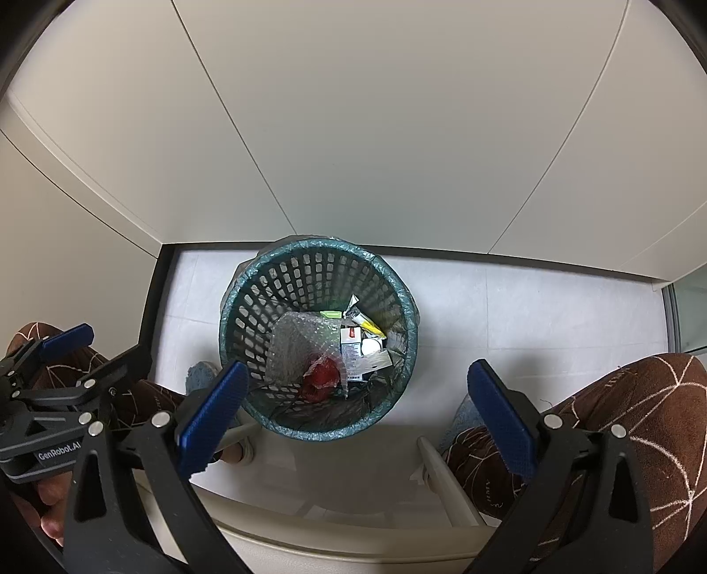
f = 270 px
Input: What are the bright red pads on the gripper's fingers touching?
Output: The gripper's pads are blue, not red, and they aren't gripping anything.
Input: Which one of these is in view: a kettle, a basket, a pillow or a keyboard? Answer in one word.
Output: Basket
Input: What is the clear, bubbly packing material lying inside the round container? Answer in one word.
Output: Bubblewrap
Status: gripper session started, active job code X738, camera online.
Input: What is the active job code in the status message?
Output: The active job code is X738.
Input: I need to know: is the surface at (387,494) nearer the camera than the surface at (536,456) is? Yes or no?
Output: No.
